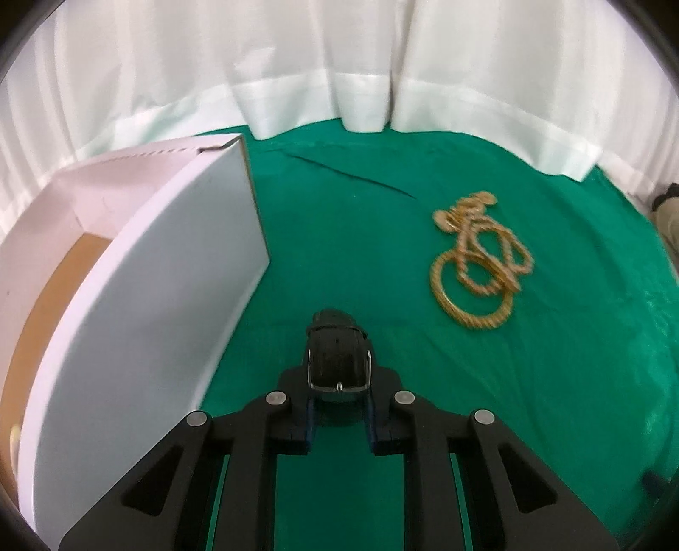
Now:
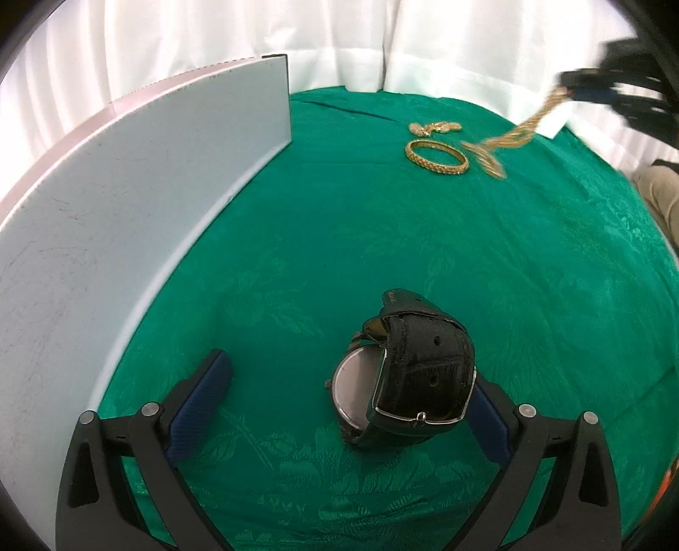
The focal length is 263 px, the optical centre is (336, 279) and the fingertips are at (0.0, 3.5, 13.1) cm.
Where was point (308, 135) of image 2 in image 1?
[294, 246]
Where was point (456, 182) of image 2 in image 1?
[496, 344]
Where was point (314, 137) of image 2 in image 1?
[303, 253]
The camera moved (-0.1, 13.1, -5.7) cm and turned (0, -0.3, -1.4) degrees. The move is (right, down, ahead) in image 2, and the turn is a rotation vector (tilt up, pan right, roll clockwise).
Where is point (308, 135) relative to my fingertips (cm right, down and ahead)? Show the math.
In image 1: (294, 246)
Lens distortion: too large to triangulate
Estimated depth ≈ 25.4 cm
Right of the camera ≈ -3.1 cm
Down from the camera ≈ -15.7 cm
Offset = (right, down, depth) − fingertips = (-3.1, -15.7, 25.4) − (0.0, 3.5, 13.1) = (-3.1, -19.2, 12.3) cm
Between the fingers? no
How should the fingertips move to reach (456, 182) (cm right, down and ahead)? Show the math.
In image 1: (496, 344)
Lens distortion: too large to triangulate
Estimated depth ≈ 20.1 cm
Right of the camera ≈ 10.5 cm
Down from the camera ≈ -8.6 cm
Offset = (right, down, depth) − fingertips = (10.5, -8.6, 20.1) − (0.0, 3.5, 13.1) = (10.5, -12.1, 7.0) cm
Between the fingers? no
